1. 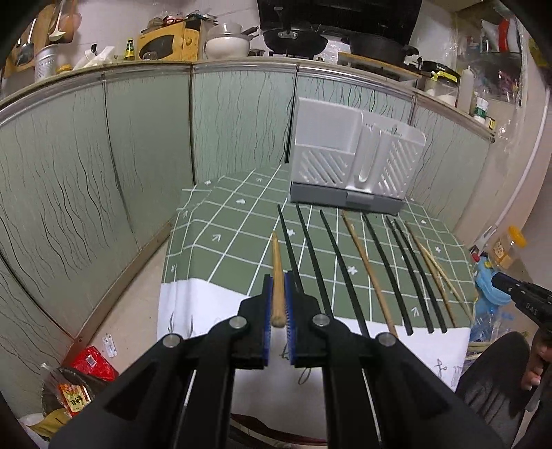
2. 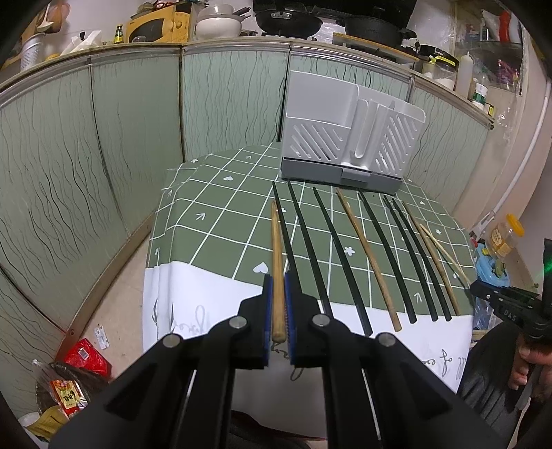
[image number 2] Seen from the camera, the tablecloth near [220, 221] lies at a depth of 26 cm.
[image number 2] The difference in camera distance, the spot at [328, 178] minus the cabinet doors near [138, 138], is -23 cm.
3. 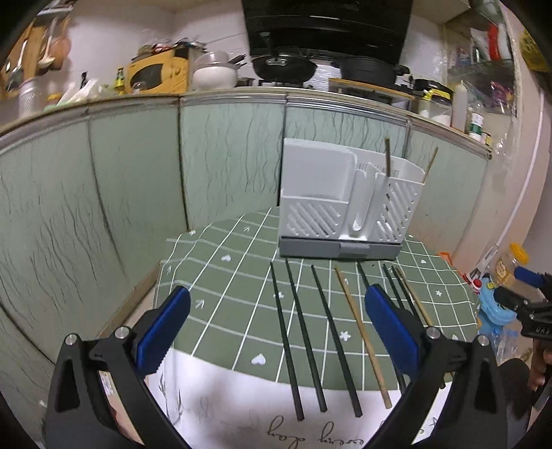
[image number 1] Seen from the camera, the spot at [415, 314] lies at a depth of 22 cm.
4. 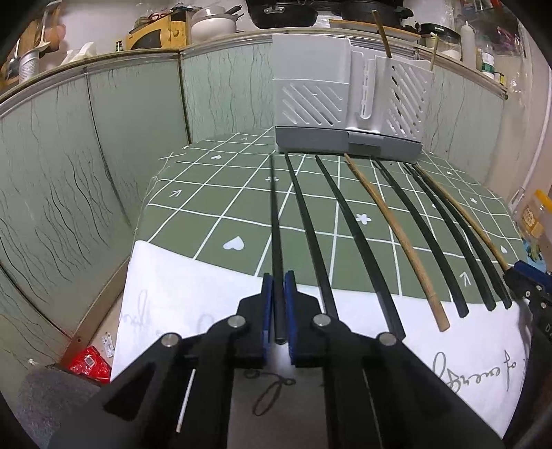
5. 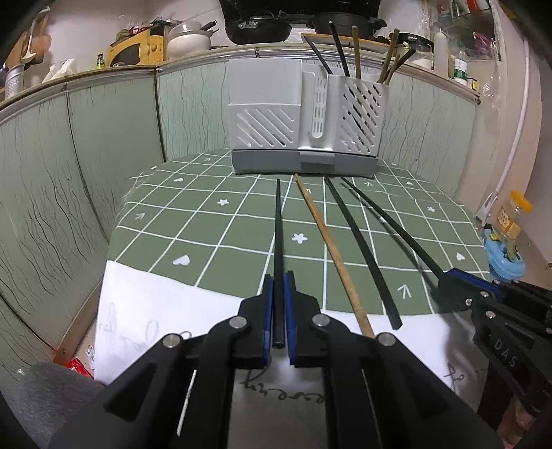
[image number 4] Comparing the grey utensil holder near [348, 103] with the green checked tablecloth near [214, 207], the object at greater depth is the grey utensil holder.
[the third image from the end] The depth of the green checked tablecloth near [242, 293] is 28 cm.
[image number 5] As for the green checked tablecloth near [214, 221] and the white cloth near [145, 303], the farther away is the green checked tablecloth.
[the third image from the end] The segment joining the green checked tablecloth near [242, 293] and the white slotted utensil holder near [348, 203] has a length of 21 cm.
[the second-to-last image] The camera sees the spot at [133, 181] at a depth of 60 cm.
